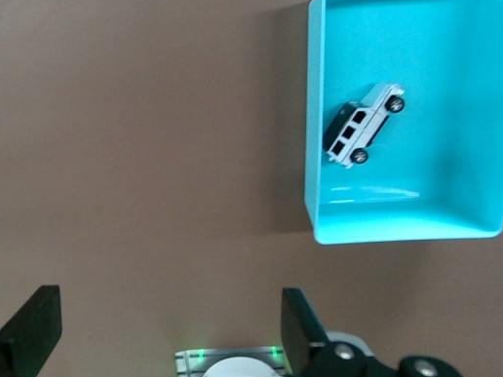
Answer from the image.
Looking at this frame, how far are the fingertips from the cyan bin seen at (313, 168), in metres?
roughly 0.391 meters
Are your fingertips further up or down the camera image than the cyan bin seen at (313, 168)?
down
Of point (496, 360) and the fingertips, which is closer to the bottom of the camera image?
point (496, 360)
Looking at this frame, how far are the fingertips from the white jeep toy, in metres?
roughly 0.426 meters
